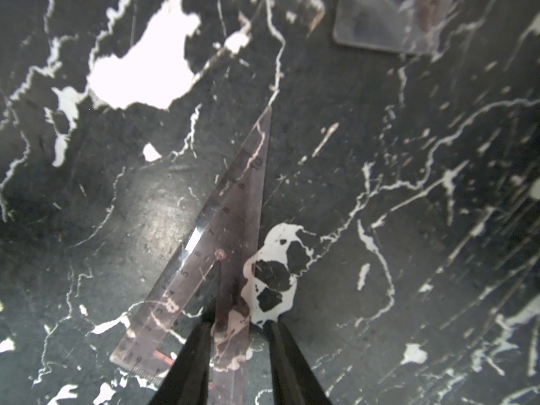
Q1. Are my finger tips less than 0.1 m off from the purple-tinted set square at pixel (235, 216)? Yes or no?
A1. Yes.

